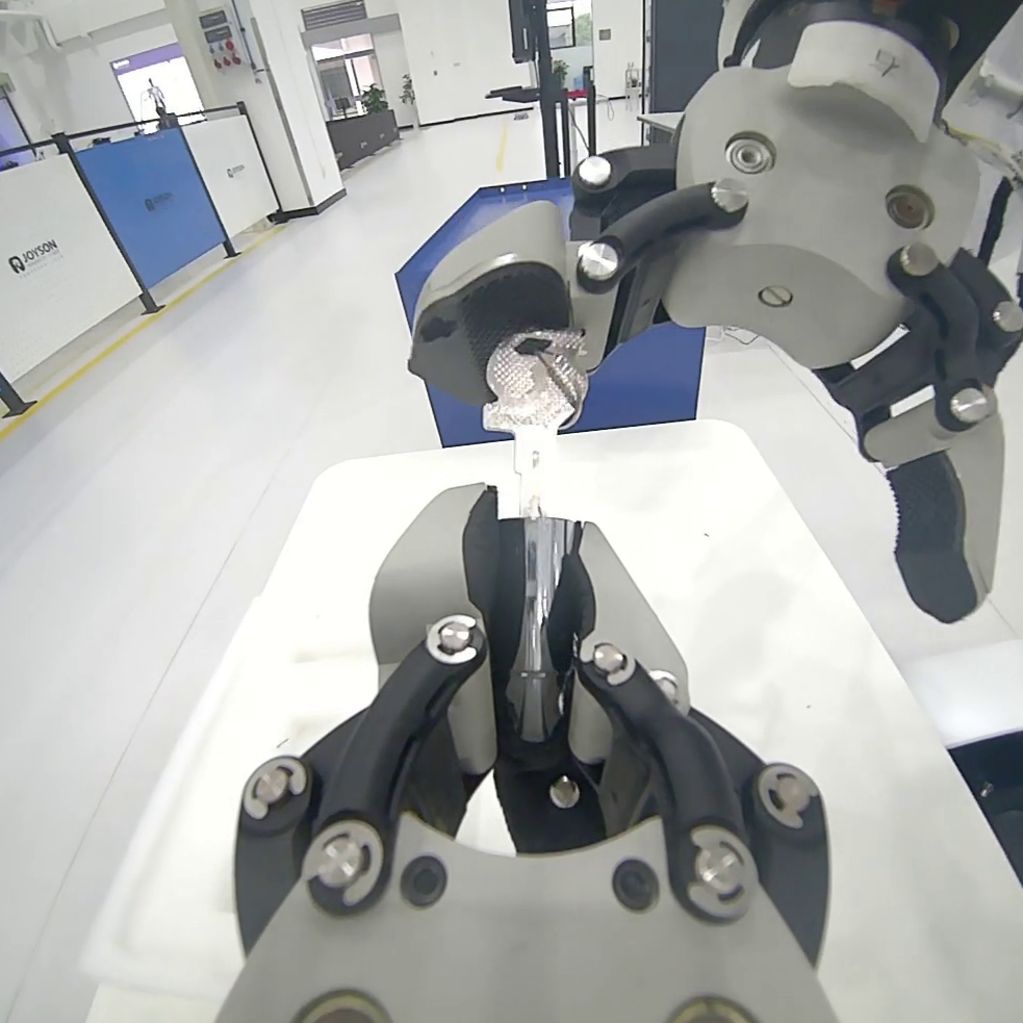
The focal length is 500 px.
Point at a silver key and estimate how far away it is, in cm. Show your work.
Pixel: (535, 380)
Opposite edges: (535, 330), (535, 517)
Span in the image = 517 − 330 = 187 px
True span ≈ 4.4 cm
Depth = focal length × true span ÷ span in the image = 500 × 4.4 ÷ 187 = 11.8 cm
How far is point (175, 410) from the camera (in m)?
2.32
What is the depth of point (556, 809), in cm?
10.5
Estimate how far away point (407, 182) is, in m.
5.67
